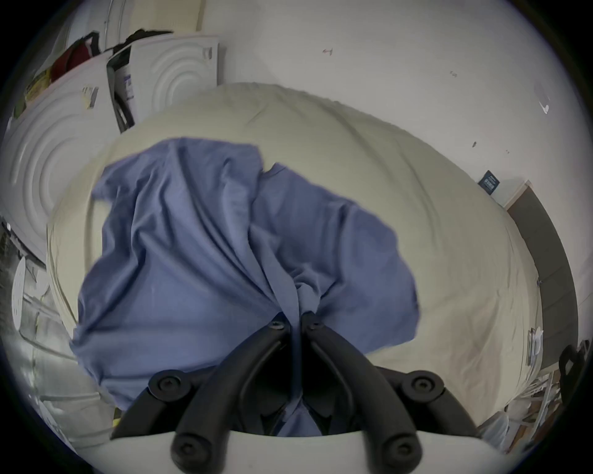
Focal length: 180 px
(1) Camera distance of the spot at 399,227?
Solution: About 25.7cm from the camera.
(2) camera to the spot at 276,207 distance pls
Solution: I'd estimate 23.2cm.
(3) Depth of the spot at 430,288 from the viewer?
Solution: Roughly 20.4cm from the viewpoint.
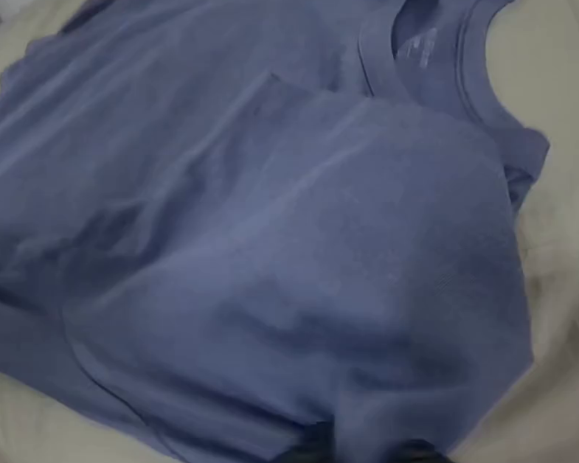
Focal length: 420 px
(4) Camera distance of the spot at 11,315?
Solution: About 22.7cm from the camera.
(5) camera to the spot at 34,192 distance pls
Solution: I'd estimate 27.4cm.
(6) Depth of the spot at 26,381 from the viewer?
Solution: Roughly 20.4cm from the viewpoint.
